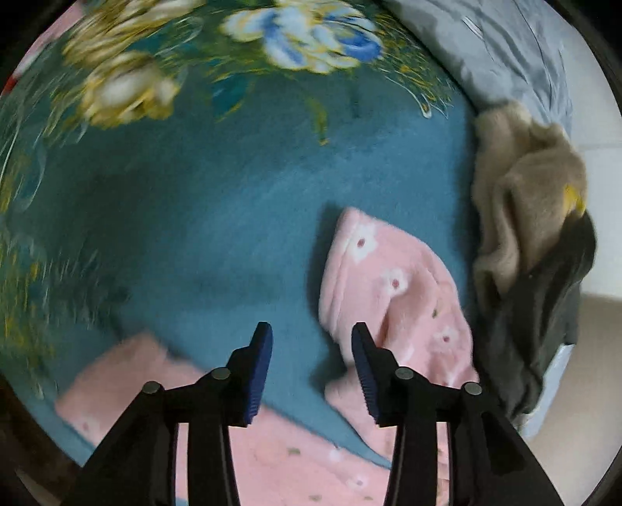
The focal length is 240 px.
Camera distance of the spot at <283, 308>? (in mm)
Roughly 172 millimeters.
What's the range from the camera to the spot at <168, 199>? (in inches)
Roughly 5.7 inches.
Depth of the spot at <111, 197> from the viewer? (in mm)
Roughly 132 millimeters.
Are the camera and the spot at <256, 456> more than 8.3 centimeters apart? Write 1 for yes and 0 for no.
1
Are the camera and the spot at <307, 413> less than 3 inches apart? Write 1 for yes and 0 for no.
0
